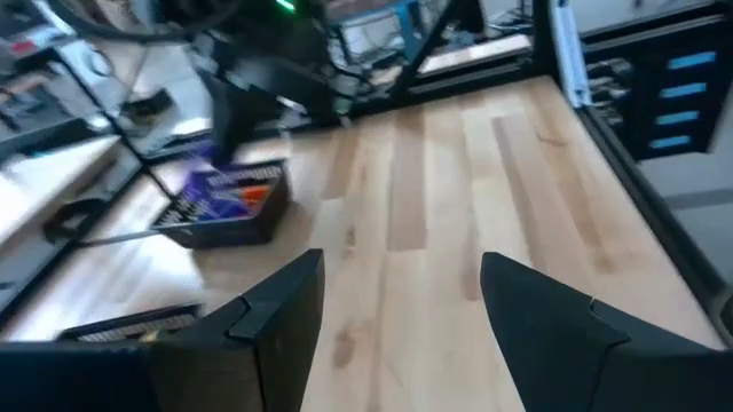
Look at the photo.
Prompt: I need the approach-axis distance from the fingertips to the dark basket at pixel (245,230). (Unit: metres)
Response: 0.285 metres ahead.

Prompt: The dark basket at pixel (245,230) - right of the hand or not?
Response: no

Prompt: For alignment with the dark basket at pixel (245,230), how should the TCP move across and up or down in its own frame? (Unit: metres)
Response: Shift 0.149 metres to the left and 0.109 metres down.

